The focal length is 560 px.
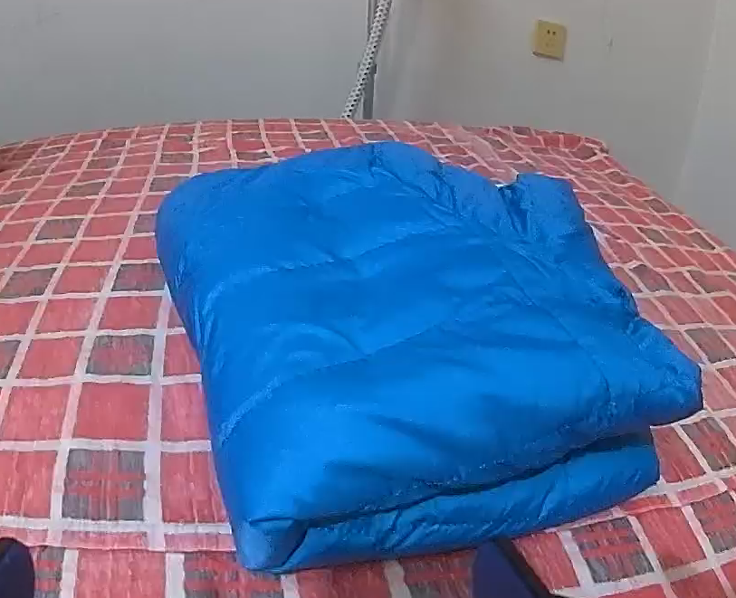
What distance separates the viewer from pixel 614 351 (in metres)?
0.217

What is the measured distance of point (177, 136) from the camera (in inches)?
28.77

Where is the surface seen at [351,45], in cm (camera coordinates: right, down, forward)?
(-1.2, -55.6, 113.2)

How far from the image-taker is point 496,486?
219mm

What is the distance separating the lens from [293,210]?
0.994 ft

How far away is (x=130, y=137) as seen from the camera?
2.391ft

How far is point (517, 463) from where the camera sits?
201mm

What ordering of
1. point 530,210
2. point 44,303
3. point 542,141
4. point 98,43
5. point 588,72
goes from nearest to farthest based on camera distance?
point 530,210 → point 44,303 → point 542,141 → point 98,43 → point 588,72

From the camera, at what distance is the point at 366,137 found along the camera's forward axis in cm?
76.9

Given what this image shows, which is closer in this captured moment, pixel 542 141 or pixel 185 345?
pixel 185 345

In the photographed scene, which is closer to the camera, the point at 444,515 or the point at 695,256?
the point at 444,515

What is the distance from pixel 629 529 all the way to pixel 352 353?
18.1cm

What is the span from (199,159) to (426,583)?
0.569 metres

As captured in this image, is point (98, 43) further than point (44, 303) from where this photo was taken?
Yes

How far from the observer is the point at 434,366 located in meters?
0.200

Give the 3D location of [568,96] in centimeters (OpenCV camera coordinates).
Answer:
(52.1, -52.2, 128.8)

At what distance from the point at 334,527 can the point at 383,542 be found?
0.081ft

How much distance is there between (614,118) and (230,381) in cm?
143.8

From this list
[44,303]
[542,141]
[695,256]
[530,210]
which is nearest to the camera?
[530,210]

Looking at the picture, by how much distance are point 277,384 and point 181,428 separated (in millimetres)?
101

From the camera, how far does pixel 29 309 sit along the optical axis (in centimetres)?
34.8

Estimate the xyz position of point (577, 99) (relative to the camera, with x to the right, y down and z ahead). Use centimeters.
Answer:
(54.8, -51.9, 129.6)

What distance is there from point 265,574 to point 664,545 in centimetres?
21.0
